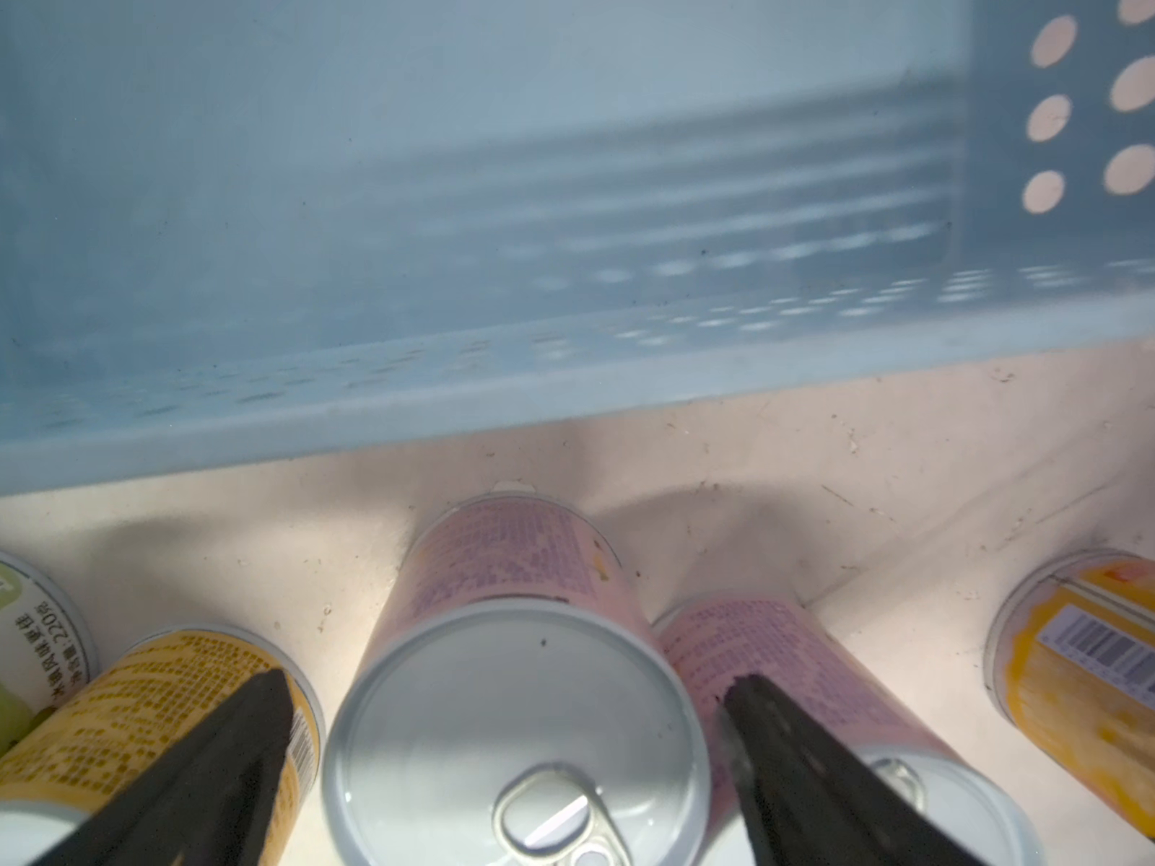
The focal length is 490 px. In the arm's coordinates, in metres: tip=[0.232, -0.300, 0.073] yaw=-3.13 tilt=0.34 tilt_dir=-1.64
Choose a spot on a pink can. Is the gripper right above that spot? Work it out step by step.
Pink can: pixel (515, 721)
Where the gripper would land: (514, 702)
Offset right in the picture ~ 0.000 m
Offset up in the picture ~ -0.002 m
Picture right, in the arm's axes = (cos(yaw), sin(yaw)) = (cos(-3.13), sin(-3.13)) = (-1.000, -0.012)
Picture up, in the arm's axes = (-sin(yaw), cos(yaw)) = (0.012, -1.000)
Move = offset right * picture right + offset up * picture up = 0.000 * (-1.000, -0.012) + (-0.002) * (0.012, -1.000) = (0.000, 0.002) m
New position = tip + move = (0.232, -0.300) + (0.000, 0.002) = (0.232, -0.298) m
Length of the move = sqrt(0.000**2 + 0.002**2) = 0.002 m
Lined up (within 0.02 m)? 0.002 < 0.02, so yes
